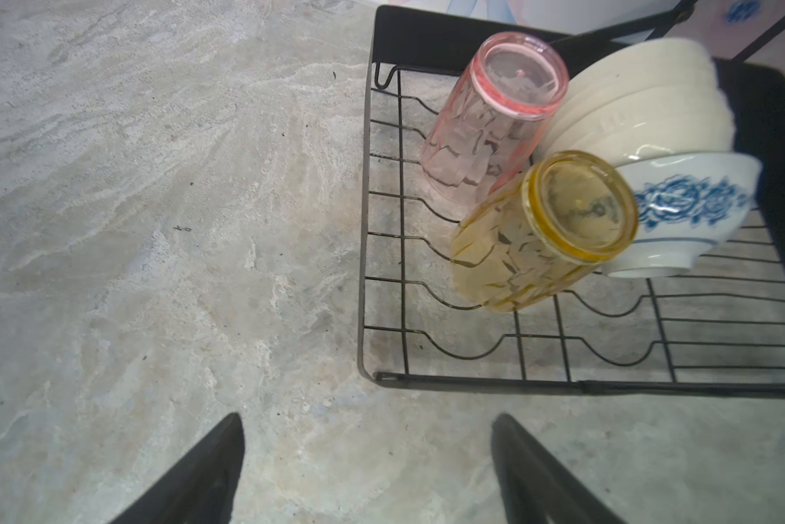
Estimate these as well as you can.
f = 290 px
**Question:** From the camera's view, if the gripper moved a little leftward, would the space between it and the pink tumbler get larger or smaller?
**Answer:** larger

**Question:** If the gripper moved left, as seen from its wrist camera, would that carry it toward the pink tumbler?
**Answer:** no

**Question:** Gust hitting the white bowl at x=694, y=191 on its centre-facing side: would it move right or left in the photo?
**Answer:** right

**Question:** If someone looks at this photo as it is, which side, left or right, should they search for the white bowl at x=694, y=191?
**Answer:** right

